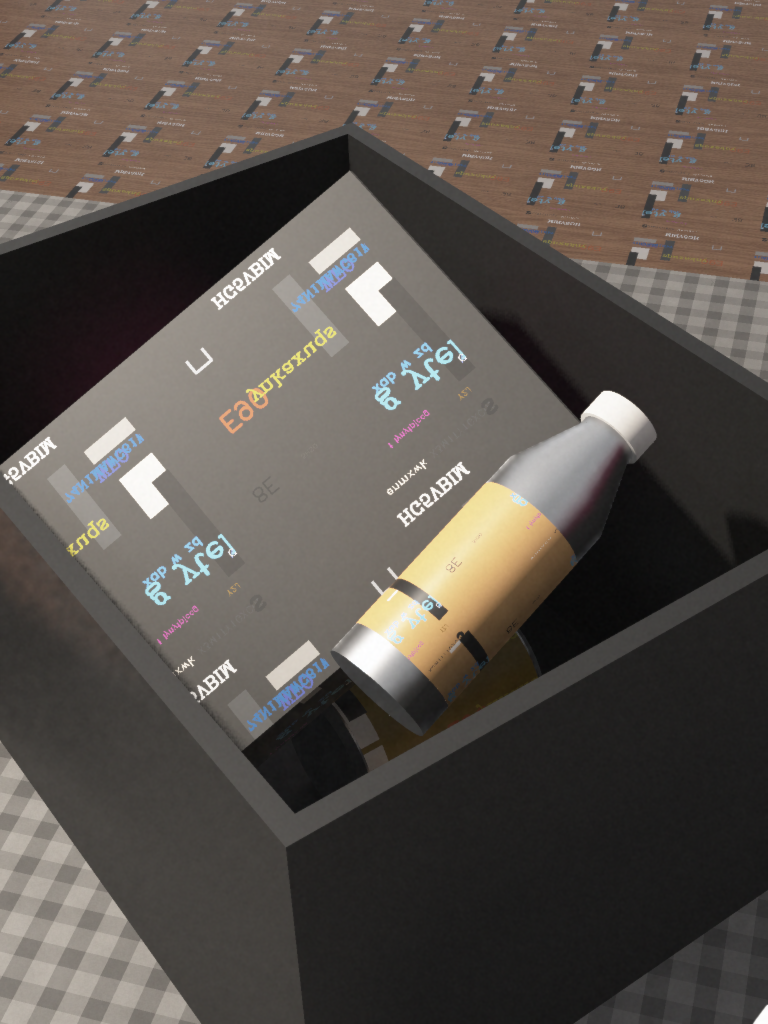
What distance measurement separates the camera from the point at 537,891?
61.5cm

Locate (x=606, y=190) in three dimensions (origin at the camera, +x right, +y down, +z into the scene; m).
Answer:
(0.364, -0.526, 2.621)

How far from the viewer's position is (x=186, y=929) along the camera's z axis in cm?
65.7

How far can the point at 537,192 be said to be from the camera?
2.622m

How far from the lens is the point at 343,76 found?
2983 millimetres

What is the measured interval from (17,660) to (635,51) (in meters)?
2.572

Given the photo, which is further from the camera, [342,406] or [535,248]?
[535,248]

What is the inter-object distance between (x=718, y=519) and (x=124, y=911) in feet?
1.081

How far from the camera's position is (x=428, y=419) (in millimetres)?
701

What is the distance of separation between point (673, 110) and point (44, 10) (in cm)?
131.5

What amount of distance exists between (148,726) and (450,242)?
35.4 cm

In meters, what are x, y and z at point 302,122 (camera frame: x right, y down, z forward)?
(-0.145, -0.691, 2.842)

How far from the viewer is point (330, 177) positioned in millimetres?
884

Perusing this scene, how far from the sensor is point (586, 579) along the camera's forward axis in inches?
33.57

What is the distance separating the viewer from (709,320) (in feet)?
3.677

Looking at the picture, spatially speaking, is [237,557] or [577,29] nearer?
[237,557]
